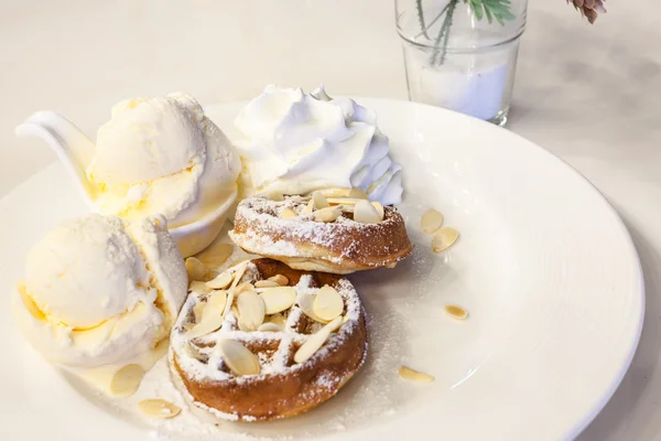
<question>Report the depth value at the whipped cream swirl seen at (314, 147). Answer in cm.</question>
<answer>54.1 centimeters or so.</answer>
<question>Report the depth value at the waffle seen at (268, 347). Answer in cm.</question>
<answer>I'd estimate 44.6 centimeters.</answer>
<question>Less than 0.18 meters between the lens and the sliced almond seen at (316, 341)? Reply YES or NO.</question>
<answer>NO.</answer>
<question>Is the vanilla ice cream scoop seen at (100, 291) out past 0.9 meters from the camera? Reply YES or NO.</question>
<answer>NO.</answer>
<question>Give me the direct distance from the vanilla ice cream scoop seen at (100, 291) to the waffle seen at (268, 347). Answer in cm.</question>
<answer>Looks like 7.4 centimeters.</answer>
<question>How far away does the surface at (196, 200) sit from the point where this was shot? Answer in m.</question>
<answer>Around 0.526 meters.</answer>
